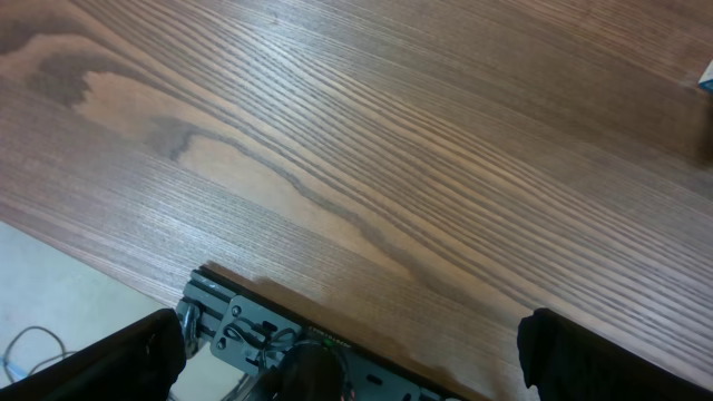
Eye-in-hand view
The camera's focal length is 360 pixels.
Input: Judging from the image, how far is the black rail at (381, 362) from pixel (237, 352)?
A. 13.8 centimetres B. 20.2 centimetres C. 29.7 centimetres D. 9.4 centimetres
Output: A. 13.8 centimetres
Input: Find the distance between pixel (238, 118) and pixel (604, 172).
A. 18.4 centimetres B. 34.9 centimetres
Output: B. 34.9 centimetres
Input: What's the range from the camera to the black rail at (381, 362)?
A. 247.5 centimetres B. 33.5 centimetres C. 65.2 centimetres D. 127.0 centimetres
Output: B. 33.5 centimetres
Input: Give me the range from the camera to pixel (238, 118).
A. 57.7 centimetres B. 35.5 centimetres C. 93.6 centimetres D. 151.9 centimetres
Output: B. 35.5 centimetres
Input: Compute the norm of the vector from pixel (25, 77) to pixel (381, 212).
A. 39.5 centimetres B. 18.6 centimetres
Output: A. 39.5 centimetres
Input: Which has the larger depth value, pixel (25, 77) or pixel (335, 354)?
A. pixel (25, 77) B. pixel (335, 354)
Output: A. pixel (25, 77)
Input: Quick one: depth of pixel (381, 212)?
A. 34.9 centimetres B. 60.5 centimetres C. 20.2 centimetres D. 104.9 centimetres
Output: A. 34.9 centimetres
